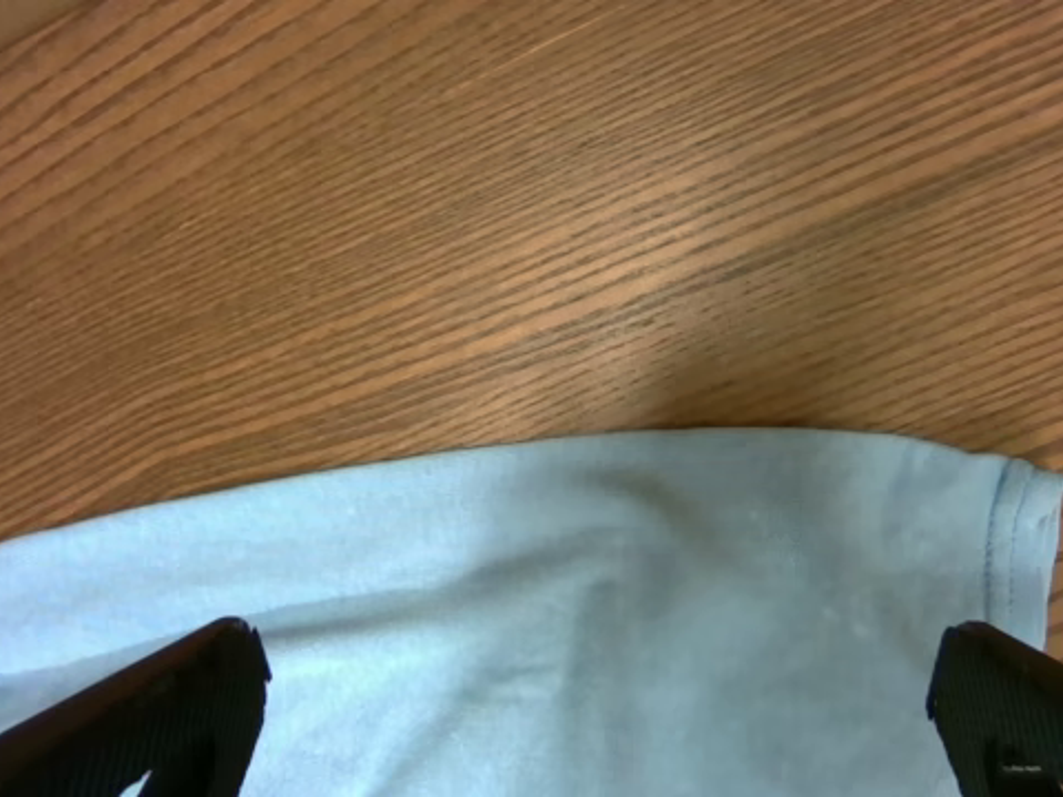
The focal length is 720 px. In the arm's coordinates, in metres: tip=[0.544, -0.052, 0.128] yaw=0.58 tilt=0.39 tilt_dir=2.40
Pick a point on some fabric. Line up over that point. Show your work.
Fabric: at (632, 612)
Going straight down, the gripper lands at: (642, 485)
Error right in the picture ≈ -0.003 m
Error up in the picture ≈ -0.040 m
Picture right, in the arm's axes = (cos(yaw), sin(yaw)) = (cos(0.58), sin(0.58)) = (0.836, 0.548)
Picture up, in the arm's axes = (-sin(yaw), cos(yaw)) = (-0.548, 0.836)
Move = error right × picture right + error up × picture up = -0.003 × (0.836, 0.548) + (-0.040) × (-0.548, 0.836) = (0.019, -0.035) m
Target = tip + move = (0.544, -0.052) + (0.019, -0.035) = (0.563, -0.087) m
Length of the move = √(0.019² + (-0.035)²) = 0.040 m
Lined up before moving (within 0.02 m)? 0.040 ≥ 0.02, so no
